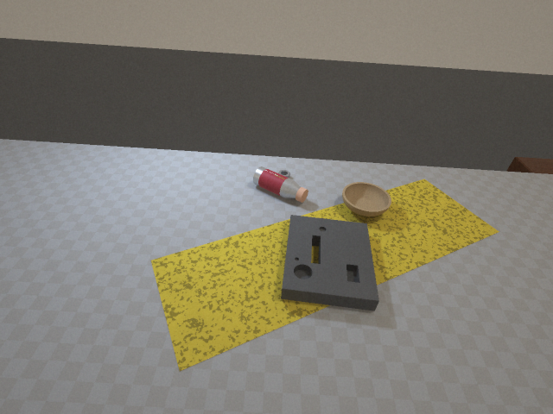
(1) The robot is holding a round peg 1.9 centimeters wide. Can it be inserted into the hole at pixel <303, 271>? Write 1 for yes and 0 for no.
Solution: 1
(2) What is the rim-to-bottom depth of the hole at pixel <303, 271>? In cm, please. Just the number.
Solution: 1.3
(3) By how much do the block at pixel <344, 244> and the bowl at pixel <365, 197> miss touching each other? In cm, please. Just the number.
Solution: 2.8
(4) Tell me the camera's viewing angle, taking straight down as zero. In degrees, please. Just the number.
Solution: 50
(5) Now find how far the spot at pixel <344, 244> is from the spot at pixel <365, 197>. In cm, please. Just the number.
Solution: 17.8
